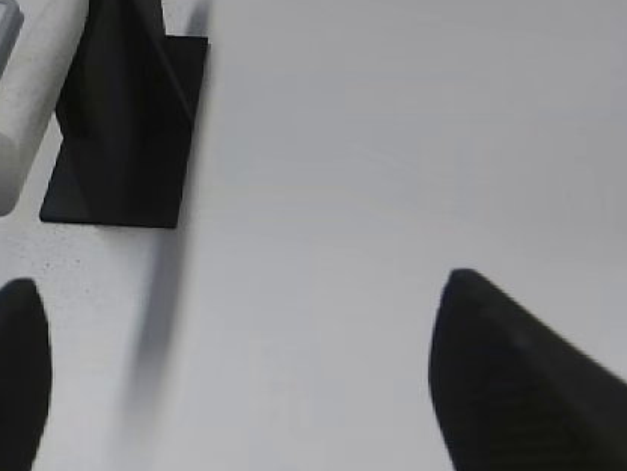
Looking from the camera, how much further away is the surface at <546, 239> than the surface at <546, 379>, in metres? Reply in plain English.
Behind the surface at <546, 379>, at a greater camera distance, sits the surface at <546, 239>, by 0.326 m.
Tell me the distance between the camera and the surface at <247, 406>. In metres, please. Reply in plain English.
Seen from the camera, the surface at <247, 406> lies at a depth of 0.356 m.
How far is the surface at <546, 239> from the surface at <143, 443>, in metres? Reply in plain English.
As the crow flies, the surface at <546, 239> to the surface at <143, 443> is 0.236 m.
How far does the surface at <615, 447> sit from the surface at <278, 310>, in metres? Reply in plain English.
A string stretched from the surface at <278, 310> to the surface at <615, 447> would measure 0.311 m.
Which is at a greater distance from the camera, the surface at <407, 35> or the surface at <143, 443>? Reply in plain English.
For the surface at <407, 35> versus the surface at <143, 443>, the deeper object is the surface at <407, 35>.
